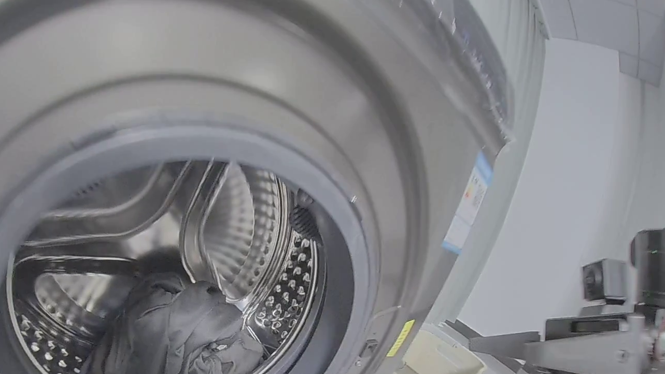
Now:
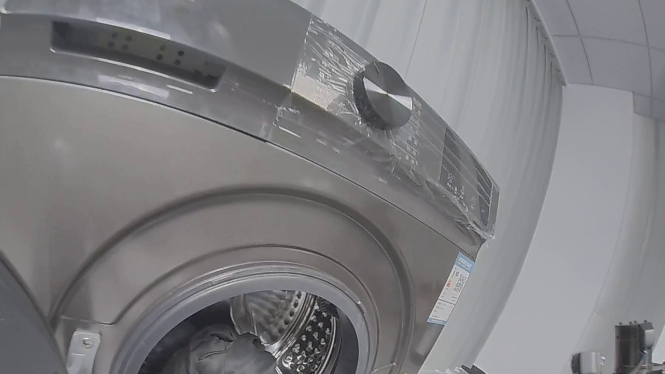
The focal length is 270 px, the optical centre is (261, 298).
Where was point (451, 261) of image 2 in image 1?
[471, 160]
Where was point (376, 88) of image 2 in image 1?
out of view
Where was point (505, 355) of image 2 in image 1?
[490, 308]
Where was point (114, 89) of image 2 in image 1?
out of view
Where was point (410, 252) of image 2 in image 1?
[423, 129]
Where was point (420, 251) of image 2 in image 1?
[435, 132]
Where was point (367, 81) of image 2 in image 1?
out of view
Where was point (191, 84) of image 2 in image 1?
out of view
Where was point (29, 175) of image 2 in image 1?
out of view
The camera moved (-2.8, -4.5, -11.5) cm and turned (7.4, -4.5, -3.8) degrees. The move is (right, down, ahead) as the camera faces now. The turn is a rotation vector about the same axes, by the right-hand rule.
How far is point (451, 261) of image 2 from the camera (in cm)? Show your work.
In image 1: (471, 160)
Lens distortion: too large to triangulate
Depth ≈ 32.0 cm
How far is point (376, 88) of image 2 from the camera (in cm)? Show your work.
In image 1: out of view, so can't triangulate
Depth ≈ 17.7 cm
